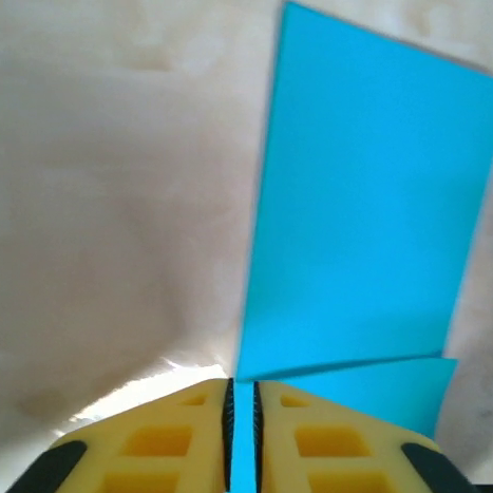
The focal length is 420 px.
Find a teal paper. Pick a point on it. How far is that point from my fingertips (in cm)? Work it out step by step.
Where the fingertips would meet: pixel (244, 400), depth ≈ 9.4 cm
Teal paper: pixel (382, 134), depth ≈ 12.5 cm
Ahead = object depth − fingertip depth = 12.5 − 9.4 = 3.1 cm
Right of the fingertips ≈ 4.2 cm
Down from the fingertips ≈ -6.9 cm
Distance = √(ahead² + right² + down²) = √(3.1² + 4.2² + (-6.9)²) = 8.7 cm
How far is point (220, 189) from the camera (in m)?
0.100
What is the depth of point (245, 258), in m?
0.109
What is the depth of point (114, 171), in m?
0.086
